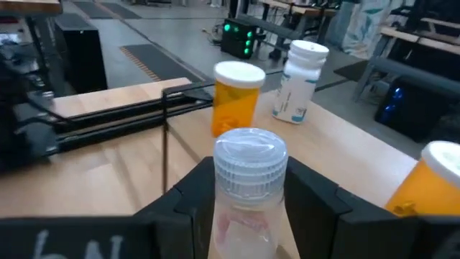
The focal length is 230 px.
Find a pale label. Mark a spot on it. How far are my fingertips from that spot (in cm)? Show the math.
Where the fingertips would meet: at (252, 170), depth ≈ 10.9 cm
Pale label: at (297, 80), depth ≈ 25.1 cm
Forward = object depth - fingertip depth = 25.1 - 10.9 = 14.2 cm
Right of the fingertips ≈ 6.3 cm
Down from the fingertips ≈ -7.2 cm
Total distance = √(forward² + right² + down²) = √(14.2² + 6.3² + (-7.2)²) = 17.1 cm
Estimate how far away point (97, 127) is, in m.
0.439
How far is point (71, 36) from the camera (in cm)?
184.0
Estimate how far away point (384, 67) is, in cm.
283.6
